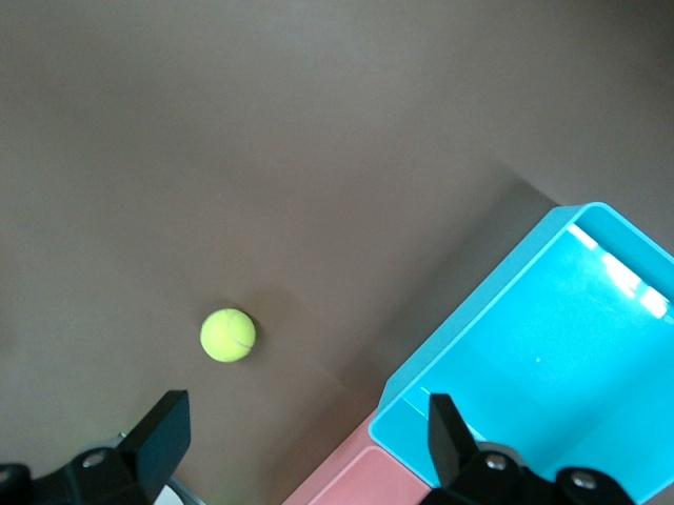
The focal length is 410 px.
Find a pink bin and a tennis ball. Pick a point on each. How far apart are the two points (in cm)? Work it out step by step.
Pink bin: at (358, 479), depth ≈ 54.3 cm
Tennis ball: at (228, 336), depth ≈ 49.3 cm
Offset across the image ≈ 25.9 cm
Depth offset = 54.3 − 49.3 = 5.0 cm
Total distance = √(offset across the image² + depth offset²) = √(25.9² + 5.0²) = 26.4 cm
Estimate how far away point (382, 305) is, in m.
0.499
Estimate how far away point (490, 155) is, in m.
0.443
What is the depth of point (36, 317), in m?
0.602
